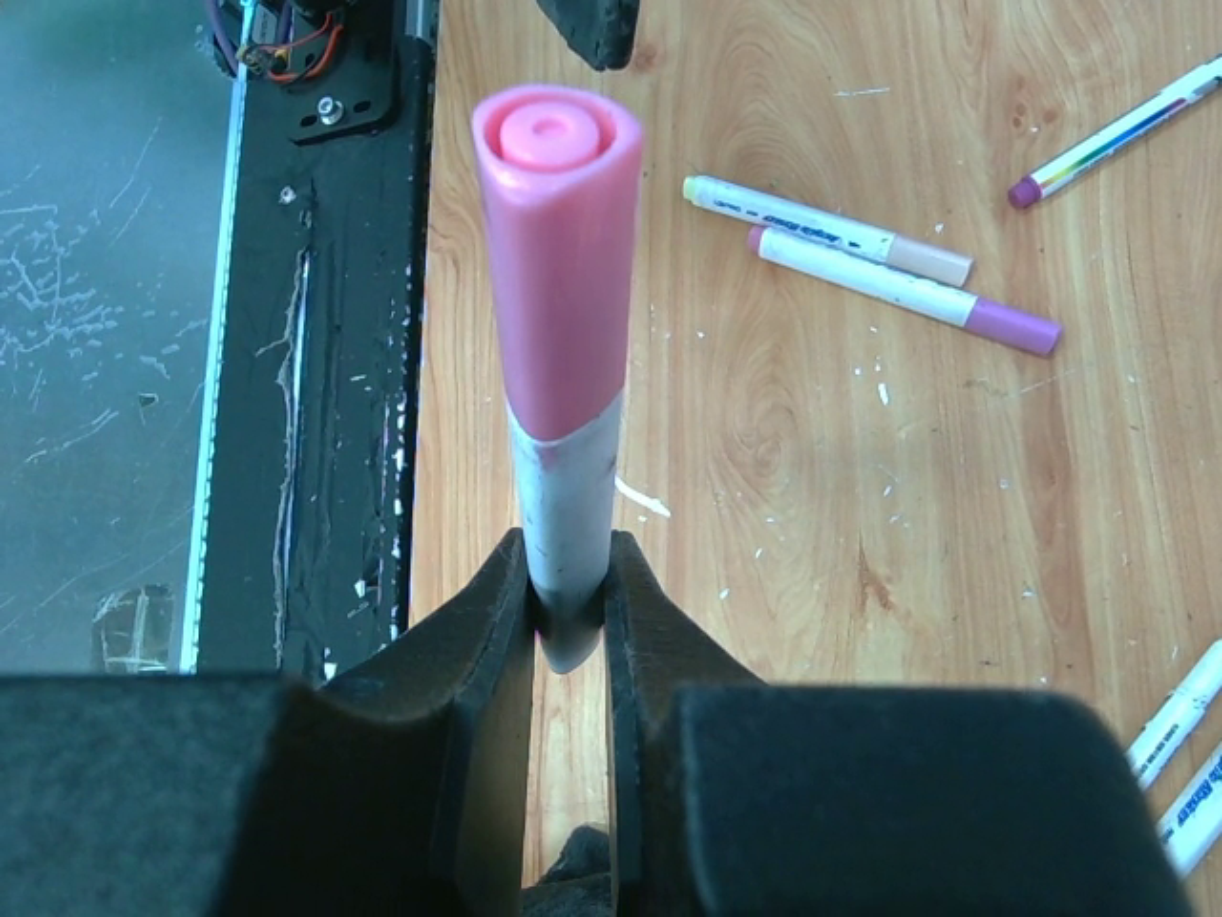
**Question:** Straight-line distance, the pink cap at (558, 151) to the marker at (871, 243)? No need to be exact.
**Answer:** approx 0.27 m

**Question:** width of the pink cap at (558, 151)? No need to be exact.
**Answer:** The pink cap at (558, 151): about 0.01 m.

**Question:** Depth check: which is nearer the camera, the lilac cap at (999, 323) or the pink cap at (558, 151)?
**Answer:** The pink cap is closer to the camera.

